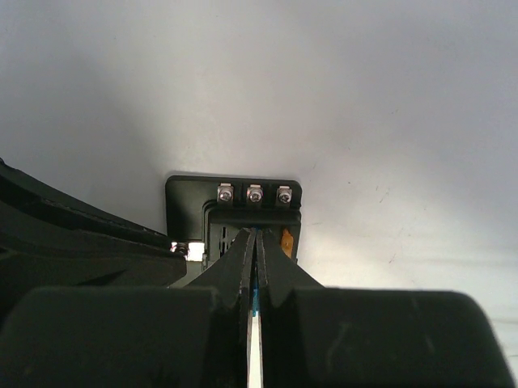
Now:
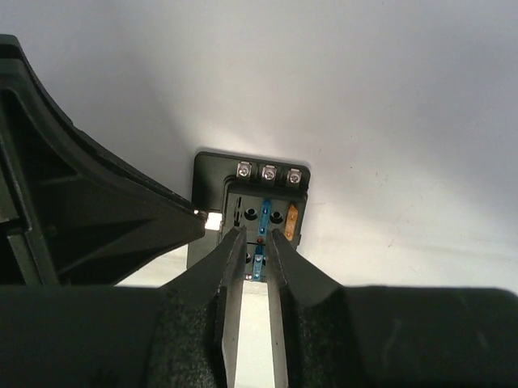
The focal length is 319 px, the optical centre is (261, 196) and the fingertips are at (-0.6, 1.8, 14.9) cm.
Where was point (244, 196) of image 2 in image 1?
[228, 226]
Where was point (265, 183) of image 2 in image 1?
[251, 206]
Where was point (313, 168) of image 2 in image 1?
[305, 184]
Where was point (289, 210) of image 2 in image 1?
[283, 237]
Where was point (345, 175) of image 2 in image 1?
[342, 191]
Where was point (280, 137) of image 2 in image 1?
[266, 153]
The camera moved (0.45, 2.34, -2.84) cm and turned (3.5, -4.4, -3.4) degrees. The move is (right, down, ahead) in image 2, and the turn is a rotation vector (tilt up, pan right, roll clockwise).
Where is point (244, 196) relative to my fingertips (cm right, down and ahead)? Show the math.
Match in image 1: (228, 226)
Lens distortion: small
Without the rotation = (228, 226) rotated by (-3.5, 4.4, 3.4) degrees = (250, 244)
Disparity in y = 244 − 196 = 48 px
Pixels from centre = 244 − 196 = 48 px
Depth = (focal length × move down − pixels from centre × move ahead) ÷ disparity = (319 × 2.34 − 48 × (-2.84)) ÷ 48 = (746.46 − (-136.32)) ÷ 48 = 882.78 ÷ 48 = 18.4 cm
Right of the camera = (x − centre x) × depth ÷ focal length = (244 − 261) × 18.4 ÷ 319 = -1.0 cm
Down from the camera = (y − centre y) × depth ÷ focal length = (196 − 196) × 18.4 ÷ 319 = 0.0 cm
From the fingertips = (right, down, depth) − fingertips = (-1.0, 0.0, 18.4) − (-0.6, 1.8, 14.9) = (-0.4, -1.8, 3.5) cm
Is that point where the fingertips would close? no
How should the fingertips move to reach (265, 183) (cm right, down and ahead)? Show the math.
Match in image 1: (251, 206)
Lens distortion: small
Without the rotation = (251, 206) rotated by (-3.5, 4.4, 3.4) degrees = (274, 226)
Disparity in y = 226 − 183 = 43 px
Pixels from centre = 226 − 196 = 30 px
Depth = (focal length × move down − pixels from centre × move ahead) ÷ disparity = (319 × 2.34 − 30 × (-2.84)) ÷ 43 = (746.46 − (-85.2)) ÷ 43 = 831.66 ÷ 43 = 19.3 cm
Right of the camera = (x − centre x) × depth ÷ focal length = (265 − 261) × 19.3 ÷ 319 = 0.2 cm
Down from the camera = (y − centre y) × depth ÷ focal length = (183 − 196) × 19.3 ÷ 319 = -0.8 cm
From the fingertips = (right, down, depth) − fingertips = (0.2, -0.8, 19.3) − (-0.6, 1.8, 14.9) = (0.8, -2.6, 4.4) cm
Is that point where the fingertips would close? no
